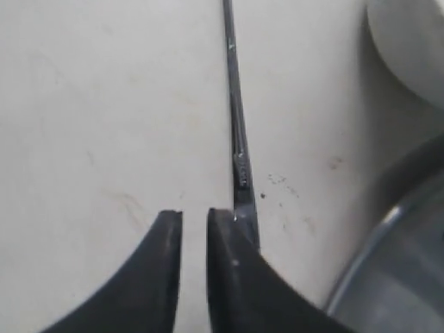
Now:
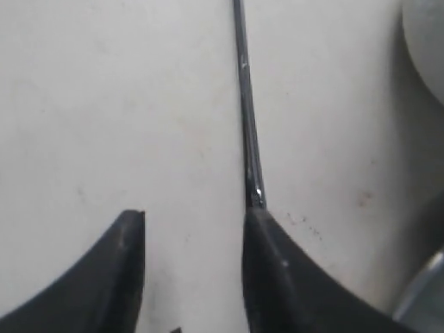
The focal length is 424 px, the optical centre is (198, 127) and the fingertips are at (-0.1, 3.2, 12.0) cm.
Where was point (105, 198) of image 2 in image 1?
[111, 161]
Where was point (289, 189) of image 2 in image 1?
[270, 153]
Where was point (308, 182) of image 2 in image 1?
[287, 148]
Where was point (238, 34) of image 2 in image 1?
[226, 20]
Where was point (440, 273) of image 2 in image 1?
[396, 225]
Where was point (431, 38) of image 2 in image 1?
[387, 23]
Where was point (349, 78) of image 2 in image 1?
[322, 60]
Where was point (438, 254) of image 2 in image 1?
[394, 208]
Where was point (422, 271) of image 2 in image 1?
[380, 224]
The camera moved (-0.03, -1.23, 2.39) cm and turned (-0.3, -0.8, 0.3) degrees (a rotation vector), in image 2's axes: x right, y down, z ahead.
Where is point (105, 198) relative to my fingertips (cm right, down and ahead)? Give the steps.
In image 1: (111, 161)
Lens distortion: small
Without the rotation = (111, 161) rotated by (0.3, 0.8, -0.3) degrees = (117, 159)
Shift in y = 159 - 198 = -39 px
Pixels from centre = 159 - 127 = 32 px
Depth = (focal length · move down - pixels from centre · move ahead) / shift = (424 · (-1.23) - 32 · 2.39) / (-39) = (-521.52 - 76.48) / (-39) = -598 / (-39) = 15.3 cm
Right of the camera = (x - centre x) · depth / focal length = (105 - 198) · 15.3 / 424 = -3.4 cm
Down from the camera = (y - centre y) · depth / focal length = (198 - 127) · 15.3 / 424 = 2.6 cm
Offset = (right, down, depth) - fingertips = (-3.4, 2.6, 15.3) - (-0.1, 3.2, 12.0) = (-3.3, -0.6, 3.3) cm
Between the fingers? no
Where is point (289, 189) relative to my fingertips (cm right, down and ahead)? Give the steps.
In image 1: (270, 153)
Lens distortion: small
Without the rotation = (270, 153) rotated by (0.3, 0.8, -0.3) degrees = (276, 150)
Shift in y = 150 - 189 = -39 px
Pixels from centre = 150 - 127 = 23 px
Depth = (focal length · move down - pixels from centre · move ahead) / shift = (424 · (-1.23) - 23 · 2.39) / (-39) = (-521.52 - 54.97) / (-39) = -576.49 / (-39) = 14.8 cm
Right of the camera = (x - centre x) · depth / focal length = (289 - 198) · 14.8 / 424 = 3.2 cm
Down from the camera = (y - centre y) · depth / focal length = (189 - 127) · 14.8 / 424 = 2.2 cm
Offset = (right, down, depth) - fingertips = (3.2, 2.2, 14.8) - (-0.1, 3.2, 12.0) = (3.3, -1.0, 2.8) cm
Between the fingers? no
